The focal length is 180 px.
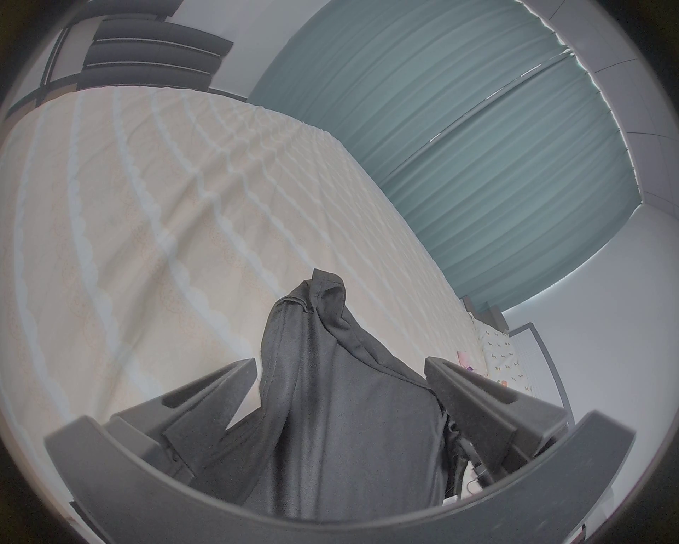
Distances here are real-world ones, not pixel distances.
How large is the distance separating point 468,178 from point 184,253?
162.2 cm

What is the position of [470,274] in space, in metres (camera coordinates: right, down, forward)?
(1.175, 0.019, 1.427)

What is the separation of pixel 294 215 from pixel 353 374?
25.7 centimetres

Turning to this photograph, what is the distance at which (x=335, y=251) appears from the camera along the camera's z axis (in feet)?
1.093

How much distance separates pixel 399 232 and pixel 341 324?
2.217 feet

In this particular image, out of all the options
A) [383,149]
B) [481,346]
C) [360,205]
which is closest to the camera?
[360,205]

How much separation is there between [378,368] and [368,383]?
0.033 metres

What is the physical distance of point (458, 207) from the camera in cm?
123.0

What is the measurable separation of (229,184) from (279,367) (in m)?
0.242

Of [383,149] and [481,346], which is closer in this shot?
[481,346]

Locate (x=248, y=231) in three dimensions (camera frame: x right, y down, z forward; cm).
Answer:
(-11.2, -5.1, 21.4)

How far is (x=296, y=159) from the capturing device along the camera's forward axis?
435mm

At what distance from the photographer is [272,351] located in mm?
159

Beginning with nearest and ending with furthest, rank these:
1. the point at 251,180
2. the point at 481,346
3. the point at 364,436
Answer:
the point at 364,436 < the point at 251,180 < the point at 481,346

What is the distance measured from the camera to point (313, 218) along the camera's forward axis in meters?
0.337

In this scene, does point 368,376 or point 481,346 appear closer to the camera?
point 368,376

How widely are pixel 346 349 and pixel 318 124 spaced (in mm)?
1773

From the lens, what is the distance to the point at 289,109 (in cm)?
133.5

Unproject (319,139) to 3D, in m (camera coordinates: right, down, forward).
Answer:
(-0.089, -0.619, 0.740)

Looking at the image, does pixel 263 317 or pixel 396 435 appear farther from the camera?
pixel 396 435

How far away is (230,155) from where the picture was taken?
25.0 centimetres

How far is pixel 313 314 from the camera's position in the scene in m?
0.213

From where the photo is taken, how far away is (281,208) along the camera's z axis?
0.285m
